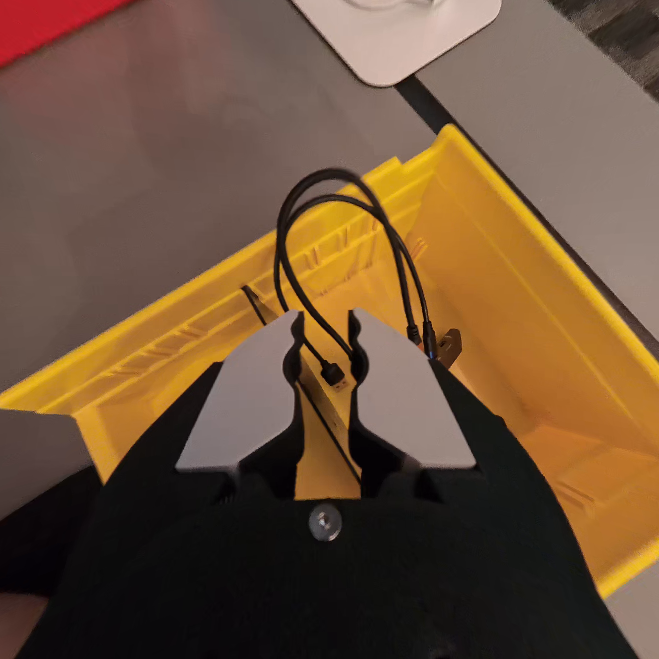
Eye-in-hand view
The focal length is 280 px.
### Find the distance between the bin @ (499,249) and the camera.
A) 16 cm B) 3 cm C) 10 cm D) 6 cm
A) 16 cm

### how far the small dark hub @ (450,344) from the spot at pixel (303,477)
A) 15 cm B) 4 cm C) 8 cm D) 2 cm
A) 15 cm

### Report the depth value at the spot at pixel (97,3).
A) 131 cm B) 62 cm C) 29 cm
C) 29 cm

### Of the spot at pixel (147,436) and the small dark hub @ (450,344), is the latter farther from the camera?
A) Yes B) No
A) Yes

### Please give distance of the spot at pixel (314,384) from the spot at pixel (134,194).
A) 26 cm B) 50 cm
A) 26 cm

### Give the depth of the spot at pixel (430,458) relative to the camera.
A) 5 cm B) 6 cm C) 3 cm
B) 6 cm

### which of the spot at pixel (134,194) and the spot at pixel (601,358) does the camera see from farther away
A) the spot at pixel (601,358) B) the spot at pixel (134,194)
B) the spot at pixel (134,194)

### Is the spot at pixel (314,384) in excess of 10 cm from the lens?
A) No B) Yes
B) Yes

